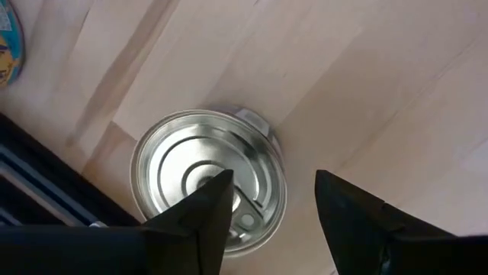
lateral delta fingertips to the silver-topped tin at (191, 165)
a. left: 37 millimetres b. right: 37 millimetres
a
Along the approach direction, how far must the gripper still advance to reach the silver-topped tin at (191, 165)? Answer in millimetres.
13 millimetres.
